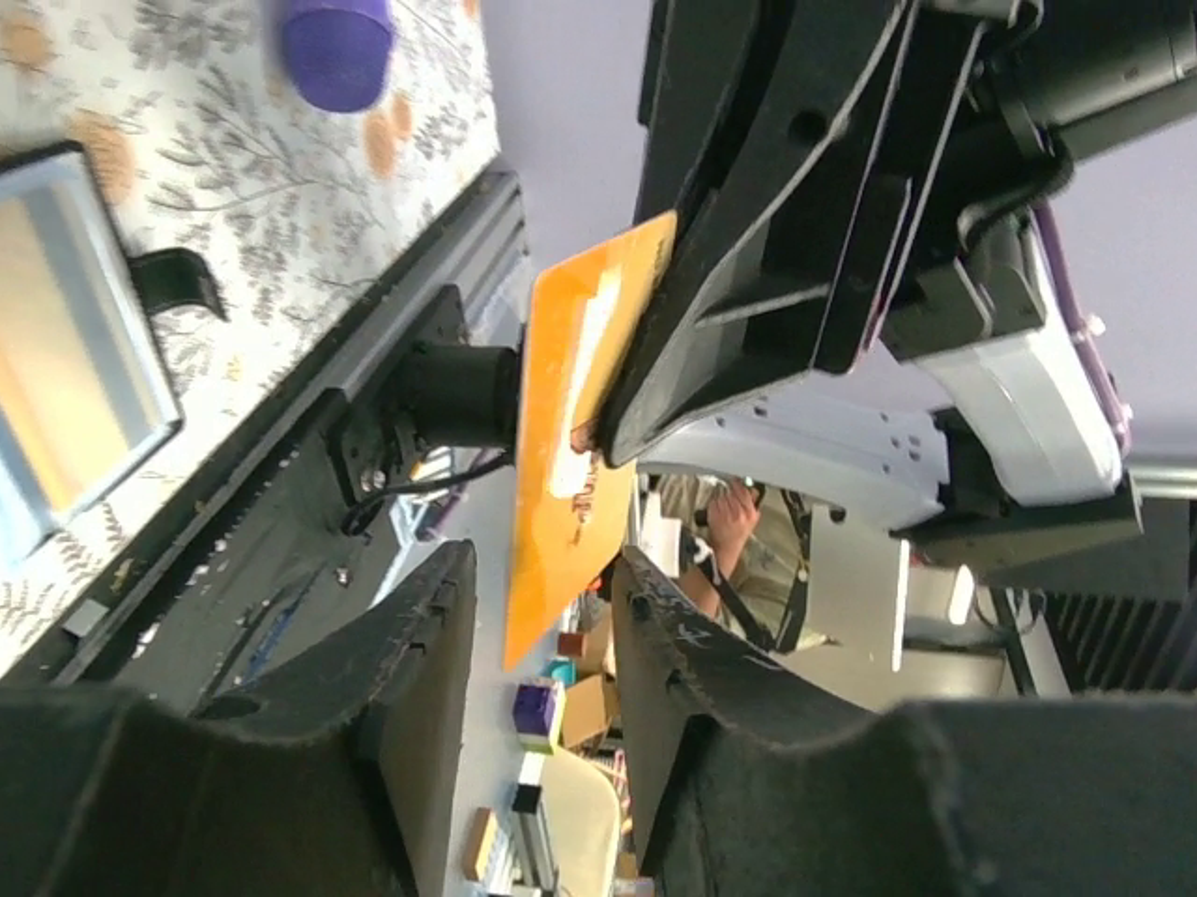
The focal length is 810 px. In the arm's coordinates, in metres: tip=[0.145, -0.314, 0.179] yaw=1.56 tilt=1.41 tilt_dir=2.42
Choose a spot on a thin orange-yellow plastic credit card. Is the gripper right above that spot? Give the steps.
Thin orange-yellow plastic credit card: at (593, 290)
Going straight down, the gripper lands at: (519, 557)
Error right in the picture ≈ -0.011 m, ignoring height (the point only appears right of the landing spot because of the viewpoint)
Error up in the picture ≈ 0.047 m
Picture right, in the arm's axes = (cos(yaw), sin(yaw)) = (cos(1.56), sin(1.56)) = (0.011, 1.000)
Picture up, in the arm's axes = (-sin(yaw), cos(yaw)) = (-1.000, 0.011)
Move = error right × picture right + error up × picture up = -0.011 × (0.011, 1.000) + 0.047 × (-1.000, 0.011) = (-0.047, -0.010) m
Target = tip + move = (0.145, -0.314) + (-0.047, -0.010) = (0.098, -0.324) m
Length of the move = √((-0.047)² + (-0.010)²) = 0.048 m
Lined up (within 0.02 m)? 0.048 ≥ 0.02, so no
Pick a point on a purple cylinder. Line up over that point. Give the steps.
Purple cylinder: at (328, 79)
Going straight down, the gripper lands at: (519, 557)
Error right in the picture ≈ 0.187 m, ignoring height (the point only appears left of the landing spot because of the viewpoint)
Error up in the picture ≈ 0.182 m
Picture right, in the arm's axes = (cos(yaw), sin(yaw)) = (cos(1.56), sin(1.56)) = (0.011, 1.000)
Picture up, in the arm's axes = (-sin(yaw), cos(yaw)) = (-1.000, 0.011)
Move = error right × picture right + error up × picture up = 0.187 × (0.011, 1.000) + 0.182 × (-1.000, 0.011) = (-0.180, 0.189) m
Target = tip + move = (0.145, -0.314) + (-0.180, 0.189) = (-0.035, -0.125) m
Length of the move = √((-0.180)² + 0.189²) = 0.261 m
Lined up to begin with (within 0.02 m)? 0.261 ≥ 0.02, so no
